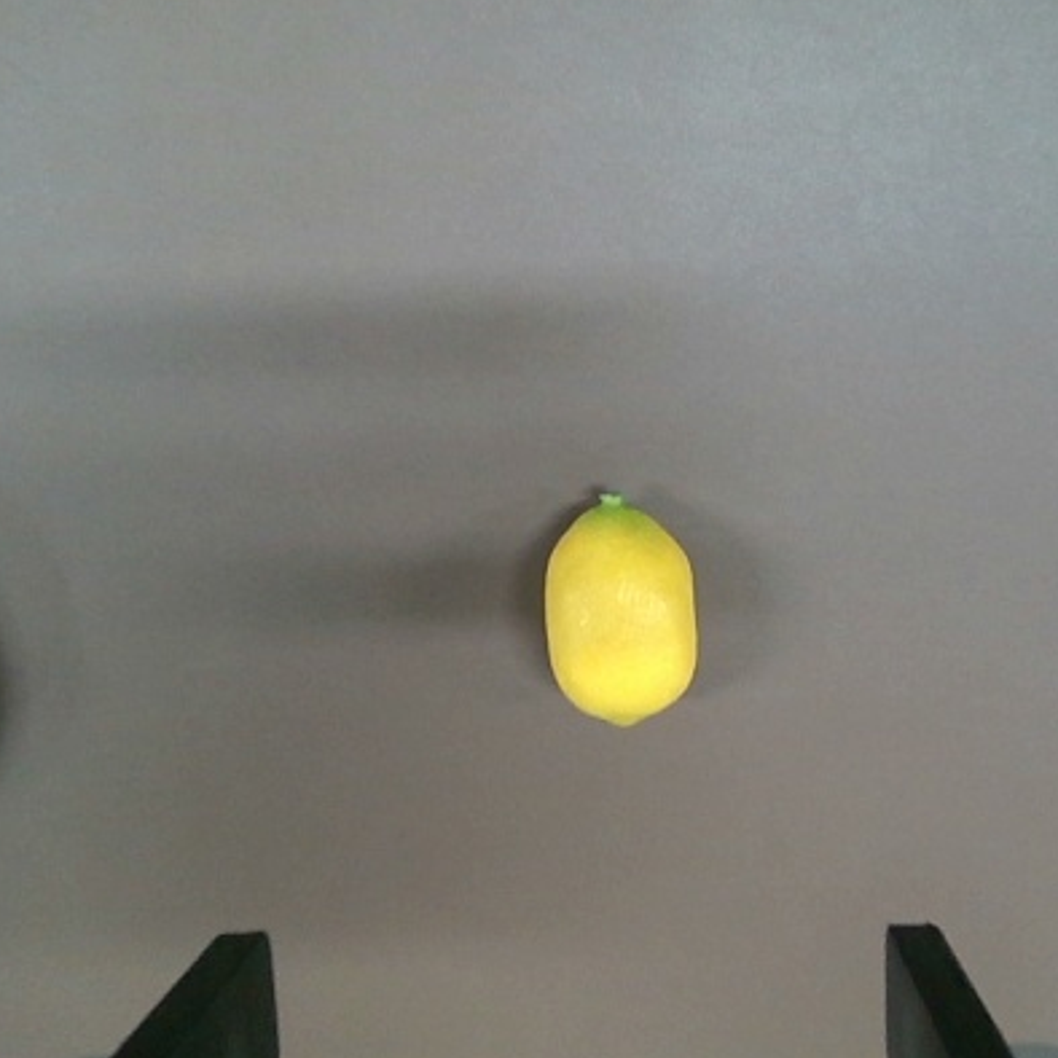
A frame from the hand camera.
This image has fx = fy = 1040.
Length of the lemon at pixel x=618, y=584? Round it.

9cm

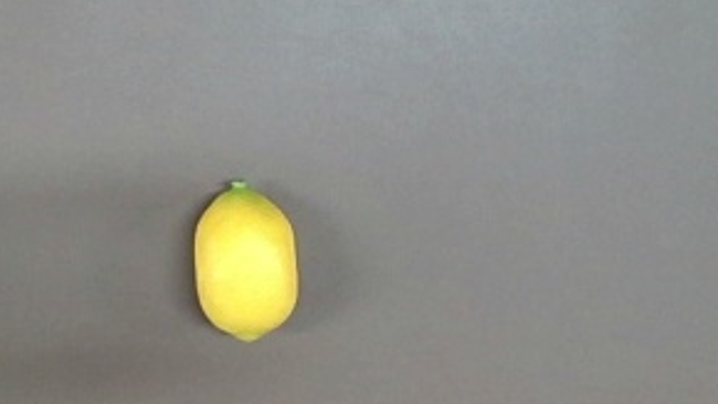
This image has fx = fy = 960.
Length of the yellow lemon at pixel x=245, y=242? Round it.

9cm

